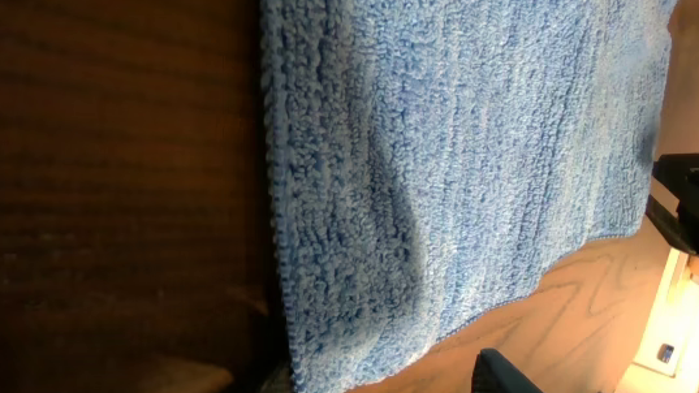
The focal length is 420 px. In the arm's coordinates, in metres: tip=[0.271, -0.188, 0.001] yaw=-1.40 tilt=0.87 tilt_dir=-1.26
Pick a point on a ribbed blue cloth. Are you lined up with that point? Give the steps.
Ribbed blue cloth: pixel (462, 95)
Where the gripper would land if lowered straight down: (354, 355)
Offset right in the picture ≈ 0.040 m
Offset up in the picture ≈ 0.057 m
Picture right, in the arm's axes = (cos(yaw), sin(yaw)) = (cos(-1.40), sin(-1.40)) = (0.170, -0.985)
Picture up, in the arm's axes = (-sin(yaw), cos(yaw)) = (0.985, 0.170)
Move = offset right · picture right + offset up · picture up = 0.040 · (0.170, -0.985) + 0.057 · (0.985, 0.170) = (0.063, -0.030) m
Goal = tip + move = (0.271, -0.188) + (0.063, -0.030) = (0.334, -0.218) m
Length of the move = √(0.063² + (-0.030)²) = 0.070 m
Lined up (within 0.02 m)? 0.070 ≥ 0.02, so no
